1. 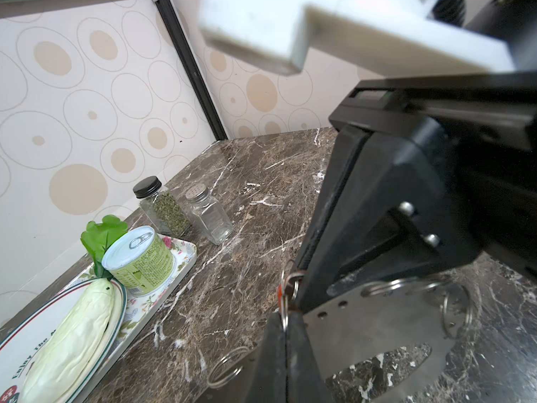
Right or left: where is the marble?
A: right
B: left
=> A
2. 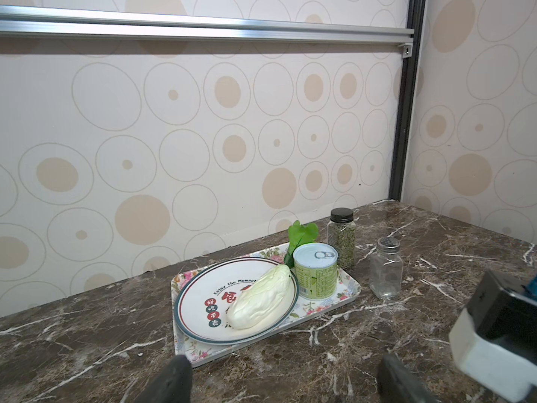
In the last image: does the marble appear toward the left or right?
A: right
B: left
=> B
